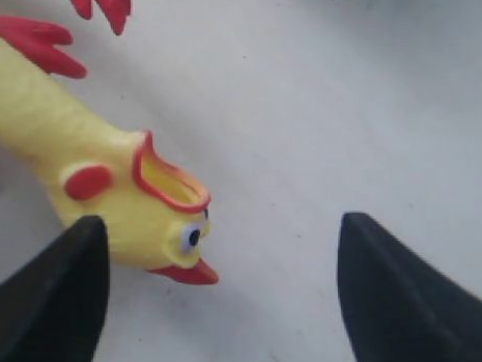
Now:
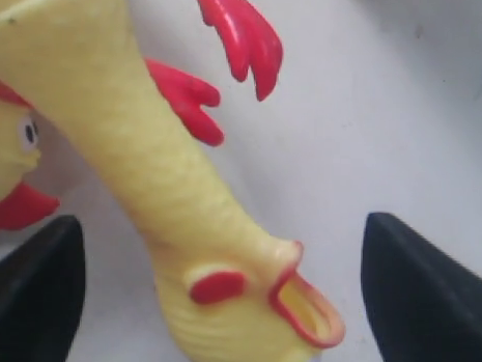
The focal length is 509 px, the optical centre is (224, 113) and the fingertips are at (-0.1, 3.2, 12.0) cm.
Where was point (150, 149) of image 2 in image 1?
out of view
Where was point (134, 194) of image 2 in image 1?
out of view
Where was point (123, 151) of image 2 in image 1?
out of view
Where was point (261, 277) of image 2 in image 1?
[122, 165]
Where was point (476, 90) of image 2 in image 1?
[366, 3]
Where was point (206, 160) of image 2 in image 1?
[53, 82]
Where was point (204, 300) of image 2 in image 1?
[82, 196]
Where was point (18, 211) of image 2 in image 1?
out of view
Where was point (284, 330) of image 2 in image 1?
[158, 206]
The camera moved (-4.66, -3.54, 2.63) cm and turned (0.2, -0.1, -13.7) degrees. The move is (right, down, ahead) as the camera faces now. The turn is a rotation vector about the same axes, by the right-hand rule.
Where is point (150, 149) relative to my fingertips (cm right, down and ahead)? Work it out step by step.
Same point in image 1: out of view, so can't triangulate
Depth ≈ 12.6 cm
Right of the camera = (x − centre x) × depth / focal length = (150 − 224) × 12.6 / 509 = -1.8 cm
Down from the camera = (y − centre y) × depth / focal length = (149 − 113) × 12.6 / 509 = 0.9 cm
From the fingertips = (right, down, depth) − fingertips = (-1.8, 0.9, 12.6) − (-0.1, 3.2, 12.0) = (-1.7, -2.3, 0.6) cm
Between the fingers? no
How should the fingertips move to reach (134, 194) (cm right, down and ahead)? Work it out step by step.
Same point in image 1: out of view, so can't triangulate
Depth ≈ 12.8 cm
Right of the camera = (x − centre x) × depth / focal length = (134 − 224) × 12.8 / 509 = -2.3 cm
Down from the camera = (y − centre y) × depth / focal length = (194 − 113) × 12.8 / 509 = 2.0 cm
From the fingertips = (right, down, depth) − fingertips = (-2.3, 2.0, 12.8) − (-0.1, 3.2, 12.0) = (-2.2, -1.2, 0.8) cm
Between the fingers? maybe
